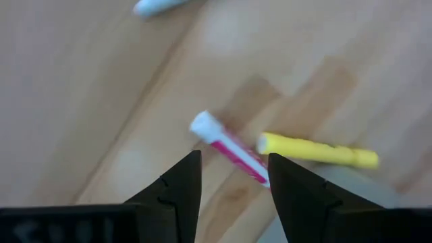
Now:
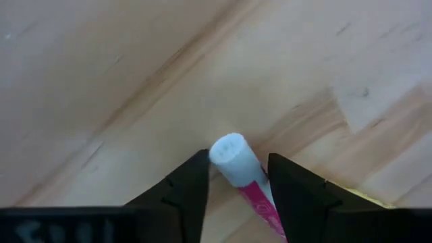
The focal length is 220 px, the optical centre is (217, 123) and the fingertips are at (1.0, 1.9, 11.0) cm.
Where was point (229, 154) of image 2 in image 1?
[203, 125]
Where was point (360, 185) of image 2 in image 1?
[312, 136]
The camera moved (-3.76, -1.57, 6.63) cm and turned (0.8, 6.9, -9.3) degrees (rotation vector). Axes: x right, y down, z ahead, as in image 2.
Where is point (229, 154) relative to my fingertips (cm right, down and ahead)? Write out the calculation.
Match in image 1: (203, 125)
Lens distortion: small
Without the rotation = (203, 125) rotated by (-0.8, -6.9, 9.3) degrees = (176, 124)
Disparity in x = 176 - 229 = -53 px
Pixels from centre = 176 - 217 = -41 px
Depth = (focal length * move right - pixels from centre * move ahead) / disparity = (220 * (-3.76) - (-41) * 6.63) / (-53) = (-827.2 - (-271.83)) / (-53) = -555.37 / (-53) = 10.5 cm
Right of the camera = (x - centre x) * depth / focal length = (229 - 217) * 10.5 / 220 = 0.6 cm
Down from the camera = (y - centre y) * depth / focal length = (154 - 123) * 10.5 / 220 = 1.5 cm
Offset = (right, down, depth) - fingertips = (0.6, 1.5, 10.5) - (1.0, 1.9, 11.0) = (-0.4, -0.4, -0.5) cm
Between the fingers? yes
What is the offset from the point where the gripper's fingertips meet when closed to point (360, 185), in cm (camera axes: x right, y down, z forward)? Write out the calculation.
Match in image 1: (312, 136)
Lens distortion: small
Without the rotation = (312, 136) rotated by (-0.8, -6.9, 9.3) degrees = (279, 151)
Disparity in x = 279 - 360 = -81 px
Pixels from centre = 279 - 217 = 62 px
Depth = (focal length * move right - pixels from centre * move ahead) / disparity = (220 * (-3.76) - 62 * 6.63) / (-81) = (-827.2 - 411.06) / (-81) = -1238.26 / (-81) = 15.3 cm
Right of the camera ≈ 10.1 cm
Down from the camera ≈ 4.4 cm
Offset = (right, down, depth) - fingertips = (10.1, 4.4, 15.3) - (1.0, 1.9, 11.0) = (9.1, 2.5, 4.3) cm
Between the fingers? no
